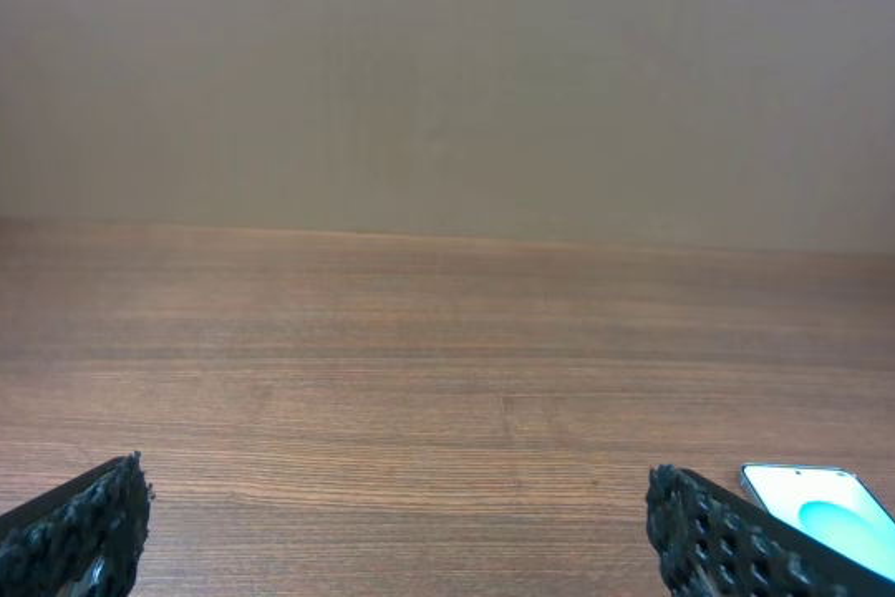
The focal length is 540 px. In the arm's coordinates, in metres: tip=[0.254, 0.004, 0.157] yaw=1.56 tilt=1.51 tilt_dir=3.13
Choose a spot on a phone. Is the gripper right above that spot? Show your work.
Phone: pixel (816, 498)
Where the gripper would land: below the image
Gap right in the image ~ 0.242 m
Gap up in the image ~ 0.146 m
Image right, in the arm's axes = (cos(yaw), sin(yaw)) = (cos(1.56), sin(1.56)) = (0.011, 1.000)
Image up, in the arm's axes = (-sin(yaw), cos(yaw)) = (-1.000, 0.011)
Move = gap right * image right + gap up * image up = 0.242 * (0.011, 1.000) + 0.146 * (-1.000, 0.011) = (-0.143, 0.244) m
Target = tip + move = (0.254, 0.004) + (-0.143, 0.244) = (0.111, 0.248) m
Distance to move = sqrt((-0.143)**2 + 0.244**2) = 0.283 m
Lined up (within 0.02 m)? 0.283 >= 0.02, so no
